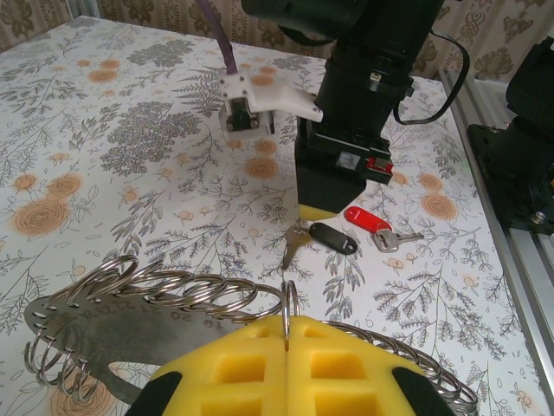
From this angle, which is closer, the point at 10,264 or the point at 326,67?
the point at 326,67

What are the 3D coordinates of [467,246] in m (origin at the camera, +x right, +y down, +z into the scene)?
(0.188, 0.038, 0.336)

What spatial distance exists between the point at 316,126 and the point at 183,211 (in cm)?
16.3

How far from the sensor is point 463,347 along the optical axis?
0.260m

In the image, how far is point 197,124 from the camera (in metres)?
0.436

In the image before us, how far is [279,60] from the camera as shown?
23.74 inches

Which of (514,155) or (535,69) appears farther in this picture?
(514,155)

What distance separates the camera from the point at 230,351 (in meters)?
0.072

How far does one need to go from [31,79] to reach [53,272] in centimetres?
35.4

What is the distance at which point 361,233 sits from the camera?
333 millimetres

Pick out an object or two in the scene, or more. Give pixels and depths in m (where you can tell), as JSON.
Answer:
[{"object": "grey metal plate", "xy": [96, 325], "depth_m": 0.113}, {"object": "thin silvery keyring", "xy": [290, 295]}, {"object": "aluminium rail", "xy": [511, 234], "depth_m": 0.356}, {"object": "red-headed key", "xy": [368, 220], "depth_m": 0.340}]

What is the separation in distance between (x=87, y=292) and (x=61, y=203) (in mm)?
266

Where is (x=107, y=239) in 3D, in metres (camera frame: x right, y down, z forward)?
(-0.153, 0.028, 0.297)

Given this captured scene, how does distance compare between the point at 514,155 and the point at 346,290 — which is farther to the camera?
the point at 514,155

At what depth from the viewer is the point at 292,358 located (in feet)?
0.223

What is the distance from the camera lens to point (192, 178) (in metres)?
0.363

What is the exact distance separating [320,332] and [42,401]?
0.222 m

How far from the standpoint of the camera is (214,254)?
0.977 feet
